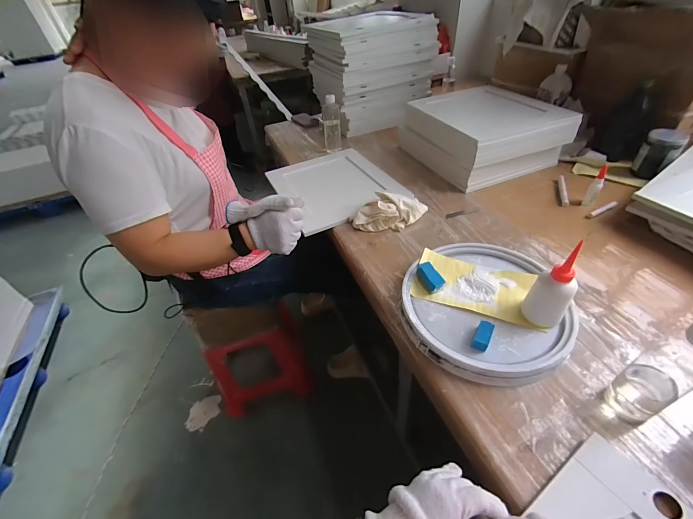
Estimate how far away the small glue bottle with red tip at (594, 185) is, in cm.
76.9
